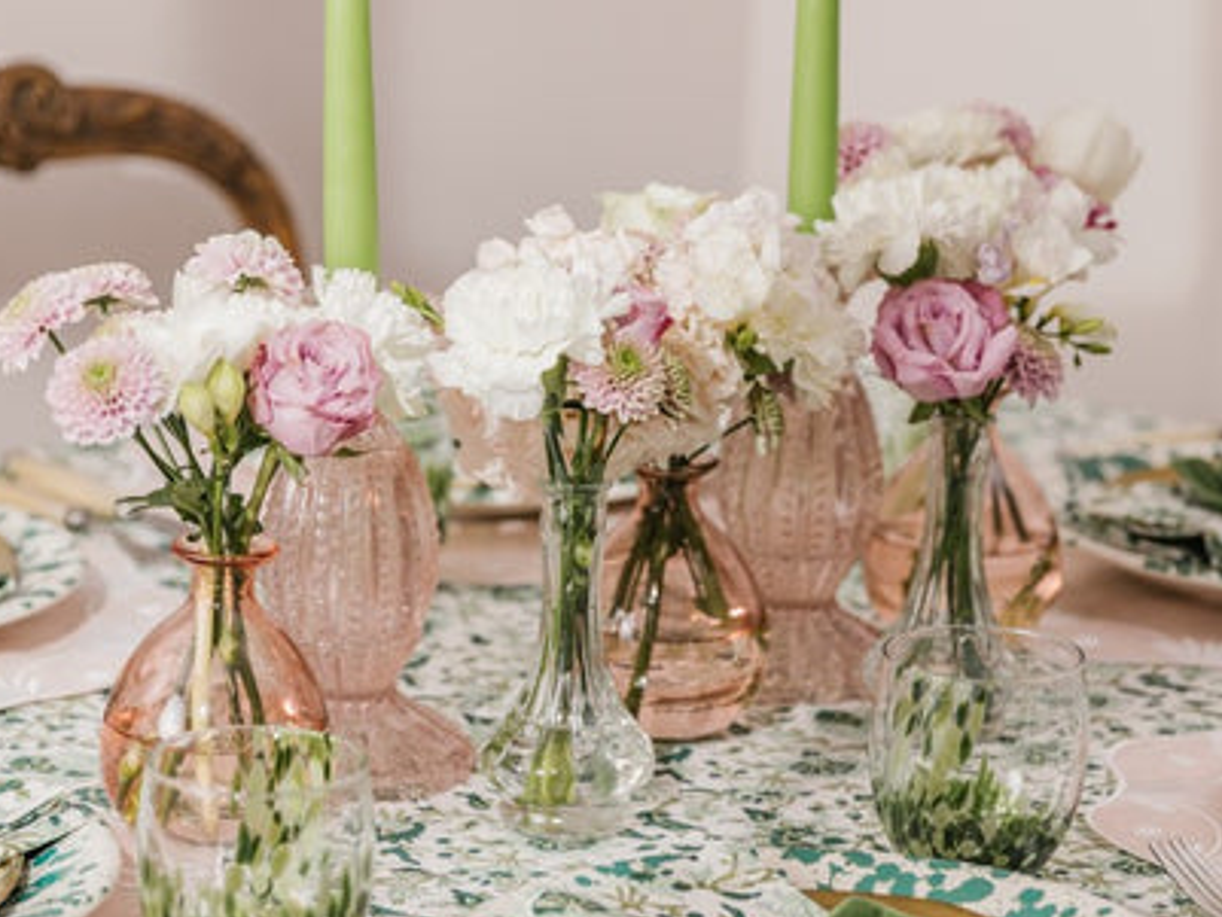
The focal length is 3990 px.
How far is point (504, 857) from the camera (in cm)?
165.1
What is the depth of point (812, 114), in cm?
182.3
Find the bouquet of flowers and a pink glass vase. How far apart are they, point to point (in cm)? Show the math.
Bouquet of flowers: pixel (217, 446), depth ≈ 155.2 cm
Pink glass vase: pixel (367, 604), depth ≈ 173.2 cm
Offset in the image plane ≈ 7.2 cm
Depth offset = 173.2 - 155.2 = 18.0 cm
Distance = sqrt(offset in the image plane^2 + depth offset^2) = sqrt(7.2^2 + 18.0^2) = 19.4 cm
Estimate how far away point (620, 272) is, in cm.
160.4
